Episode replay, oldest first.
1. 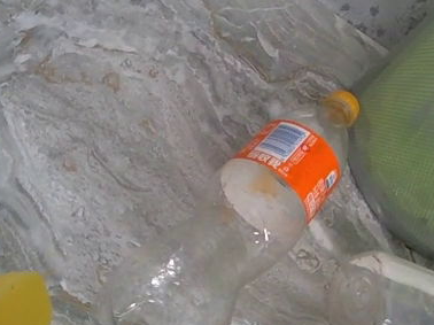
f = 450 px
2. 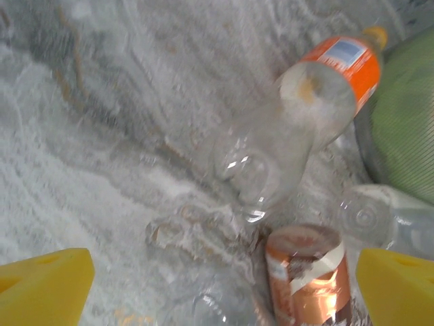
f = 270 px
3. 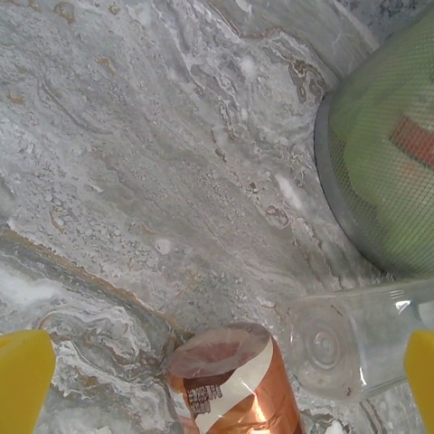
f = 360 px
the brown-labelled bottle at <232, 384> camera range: 156 mm
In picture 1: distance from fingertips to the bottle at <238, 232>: 173 mm
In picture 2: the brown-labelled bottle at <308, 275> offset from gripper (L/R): Right 58 mm
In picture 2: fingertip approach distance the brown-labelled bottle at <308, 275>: 61 mm
